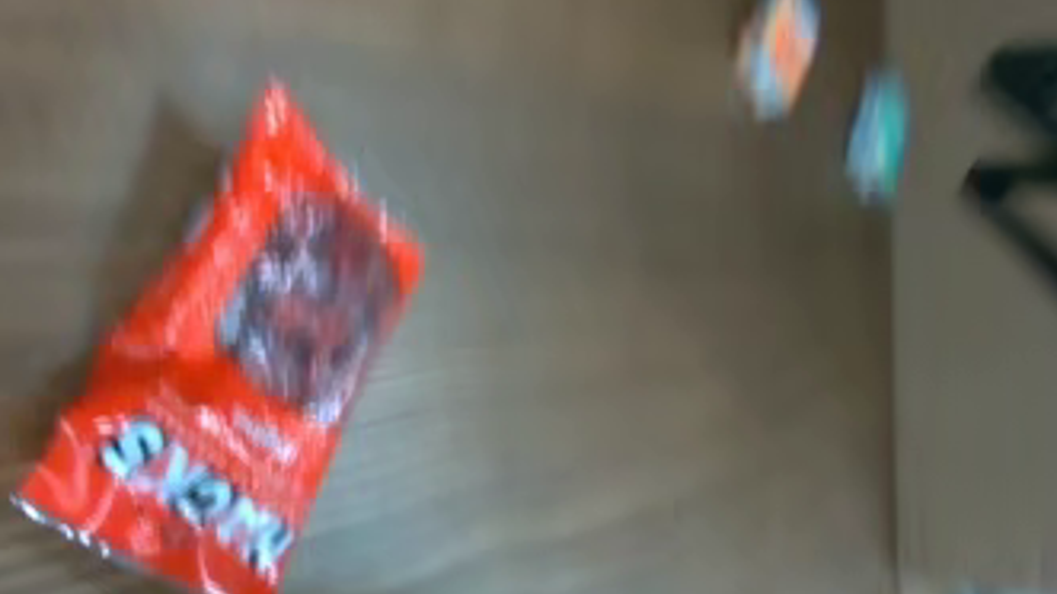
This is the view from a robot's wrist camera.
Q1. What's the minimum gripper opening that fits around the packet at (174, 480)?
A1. About 3in

